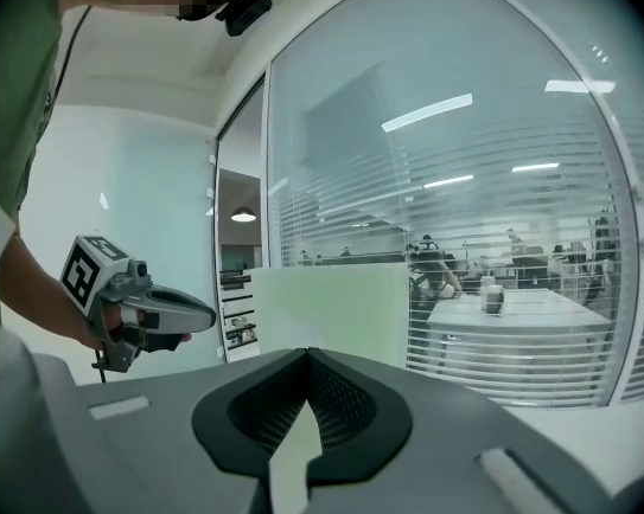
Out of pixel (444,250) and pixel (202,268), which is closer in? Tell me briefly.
It's pixel (444,250).
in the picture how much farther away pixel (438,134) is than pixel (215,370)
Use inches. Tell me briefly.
The gap is 9.9 in.
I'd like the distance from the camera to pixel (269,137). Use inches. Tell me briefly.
I'd say 27.4 in.
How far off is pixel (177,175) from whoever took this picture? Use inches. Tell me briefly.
Around 42.1 in.
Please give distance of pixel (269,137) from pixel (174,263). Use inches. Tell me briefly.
It's about 42.3 in.
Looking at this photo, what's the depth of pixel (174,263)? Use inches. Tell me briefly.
Its depth is about 41.6 in.
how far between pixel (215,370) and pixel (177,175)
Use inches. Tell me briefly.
Close to 63.4 in.
